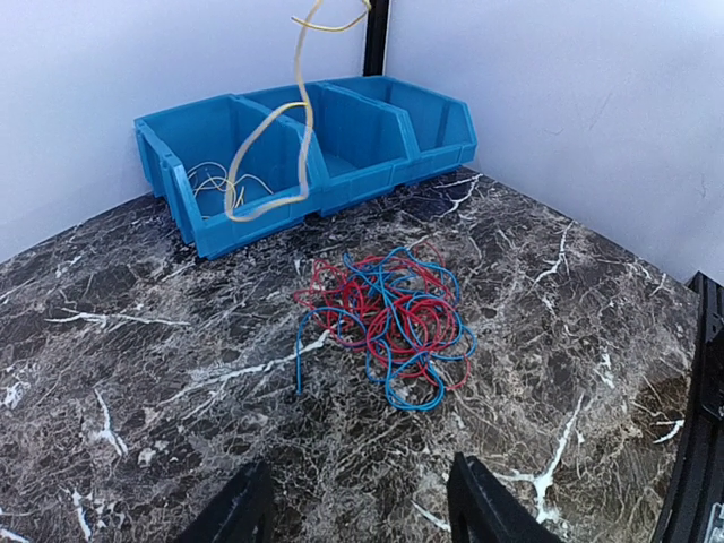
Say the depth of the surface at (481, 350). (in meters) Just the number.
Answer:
0.333
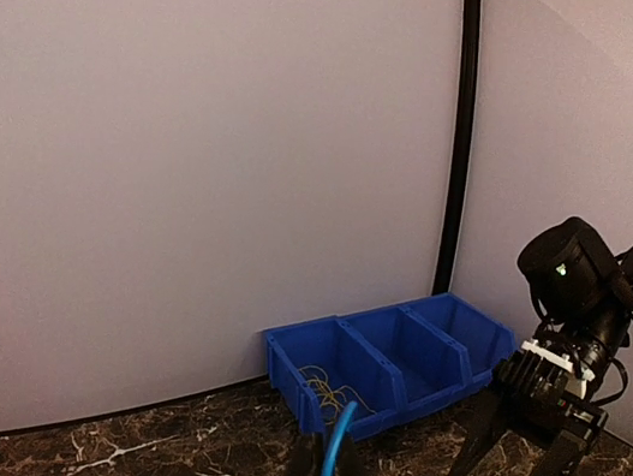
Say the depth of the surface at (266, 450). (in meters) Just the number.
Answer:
0.590
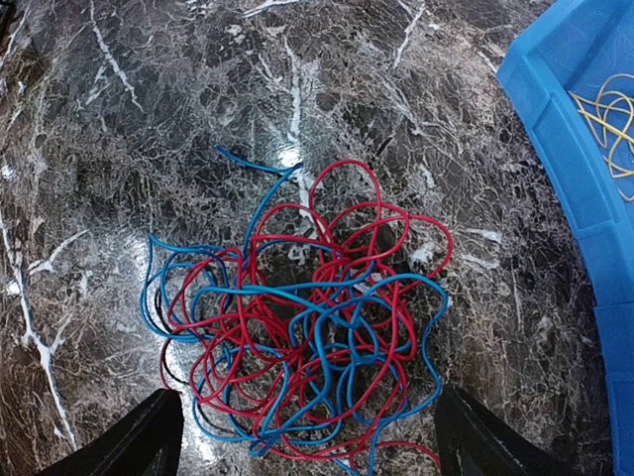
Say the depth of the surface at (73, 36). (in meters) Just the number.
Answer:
0.270
